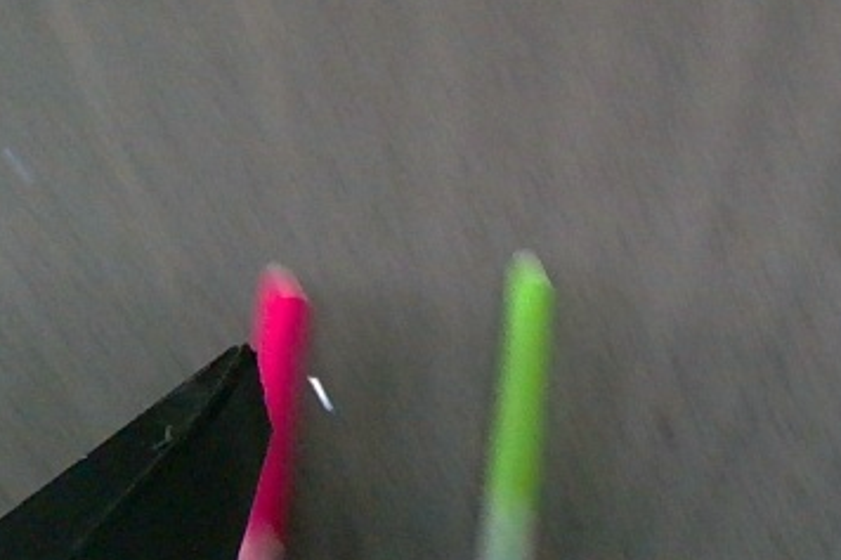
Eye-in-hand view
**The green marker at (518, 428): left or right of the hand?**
left

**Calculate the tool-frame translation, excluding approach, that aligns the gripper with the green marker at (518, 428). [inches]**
0.9 inches left; 7.1 inches down

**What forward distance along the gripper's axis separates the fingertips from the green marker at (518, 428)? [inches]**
6.6 inches

